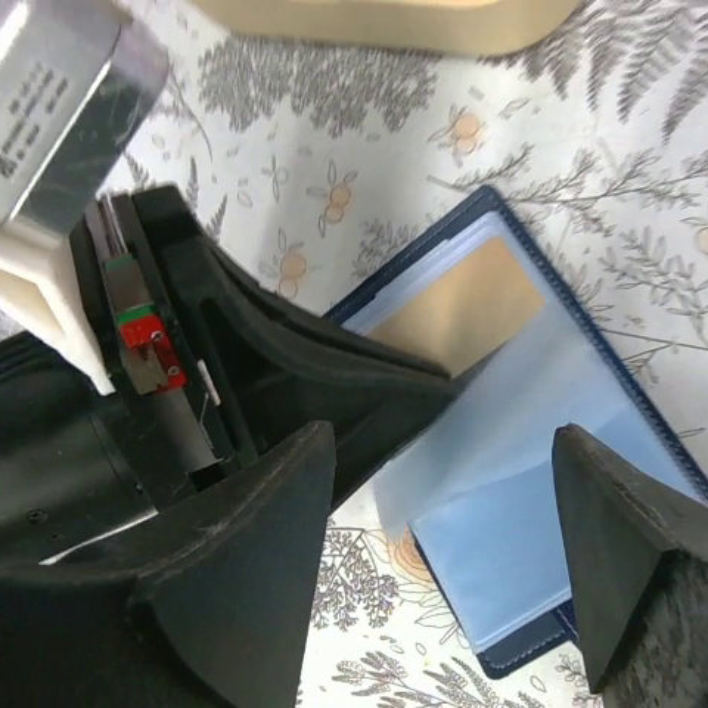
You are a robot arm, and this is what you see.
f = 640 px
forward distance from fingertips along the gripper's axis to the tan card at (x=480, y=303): 9.0 centimetres
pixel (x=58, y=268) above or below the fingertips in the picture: above
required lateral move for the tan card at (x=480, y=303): right
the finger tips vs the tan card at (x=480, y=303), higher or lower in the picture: lower
